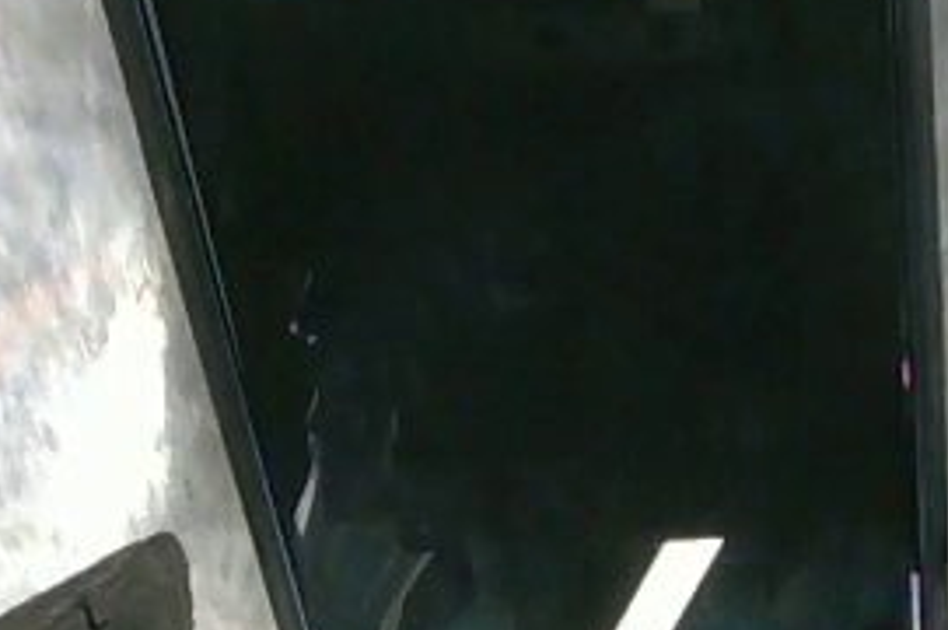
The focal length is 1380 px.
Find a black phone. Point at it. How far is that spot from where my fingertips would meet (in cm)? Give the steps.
Where the fingertips would meet: at (589, 572), depth ≈ 14.9 cm
Black phone: at (536, 152), depth ≈ 13.7 cm
Forward = object depth - fingertip depth = 13.7 - 14.9 = -1.2 cm
Right of the fingertips ≈ -0.5 cm
Down from the fingertips ≈ -4.3 cm
Total distance = sqrt(forward^2 + right^2 + down^2) = sqrt((-1.2)^2 + (-0.5)^2 + (-4.3)^2) = 4.5 cm
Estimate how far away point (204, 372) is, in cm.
15.2
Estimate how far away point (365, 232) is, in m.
0.139
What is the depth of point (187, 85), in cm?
13.4
